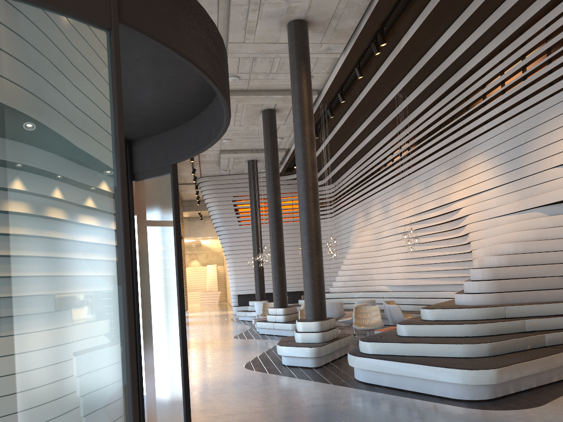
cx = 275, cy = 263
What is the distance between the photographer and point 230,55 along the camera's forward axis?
974cm

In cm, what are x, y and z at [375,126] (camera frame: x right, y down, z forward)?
(279, -385, 1360)

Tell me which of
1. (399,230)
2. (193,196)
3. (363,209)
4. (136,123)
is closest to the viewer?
(136,123)

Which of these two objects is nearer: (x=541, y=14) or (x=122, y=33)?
(x=122, y=33)

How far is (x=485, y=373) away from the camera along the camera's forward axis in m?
5.16

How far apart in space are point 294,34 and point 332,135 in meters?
6.57

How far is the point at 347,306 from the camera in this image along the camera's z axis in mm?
15329

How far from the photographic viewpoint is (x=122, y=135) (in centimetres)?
173

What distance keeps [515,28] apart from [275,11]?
3922 millimetres

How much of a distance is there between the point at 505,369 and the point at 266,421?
2637 millimetres

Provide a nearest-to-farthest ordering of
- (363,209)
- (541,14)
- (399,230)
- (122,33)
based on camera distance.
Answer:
(122,33) → (541,14) → (399,230) → (363,209)

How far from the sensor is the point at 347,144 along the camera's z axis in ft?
50.9

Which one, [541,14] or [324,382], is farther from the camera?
[541,14]

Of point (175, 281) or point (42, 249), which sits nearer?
point (42, 249)

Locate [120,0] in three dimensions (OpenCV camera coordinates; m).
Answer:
(-0.58, -0.98, 1.80)

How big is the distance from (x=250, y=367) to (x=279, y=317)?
4319 mm

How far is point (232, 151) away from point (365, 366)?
1237cm

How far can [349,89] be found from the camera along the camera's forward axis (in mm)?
11978

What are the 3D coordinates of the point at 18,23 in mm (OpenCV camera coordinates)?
(-807, -751, 1520)

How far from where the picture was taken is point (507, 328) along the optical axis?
635 centimetres

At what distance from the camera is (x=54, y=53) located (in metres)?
1.59

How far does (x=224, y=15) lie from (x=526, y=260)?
254 inches

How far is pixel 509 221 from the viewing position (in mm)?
8350
